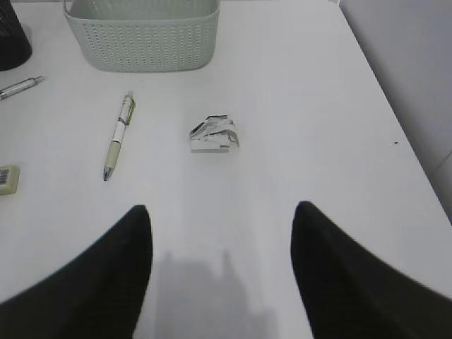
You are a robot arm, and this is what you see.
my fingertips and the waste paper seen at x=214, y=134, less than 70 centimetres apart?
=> Yes
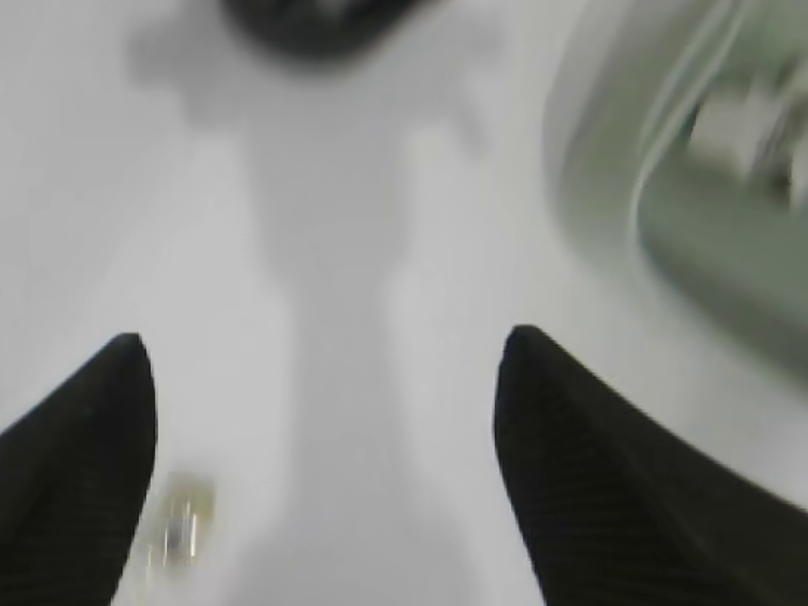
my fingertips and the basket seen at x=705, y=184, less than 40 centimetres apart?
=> Yes
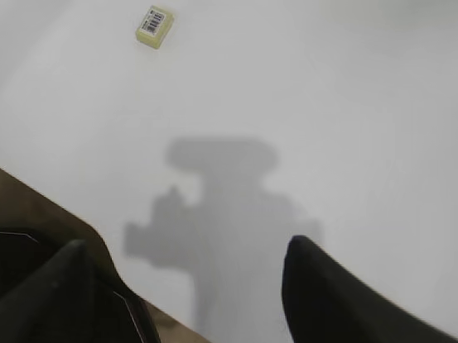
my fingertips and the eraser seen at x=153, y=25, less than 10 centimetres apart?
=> No
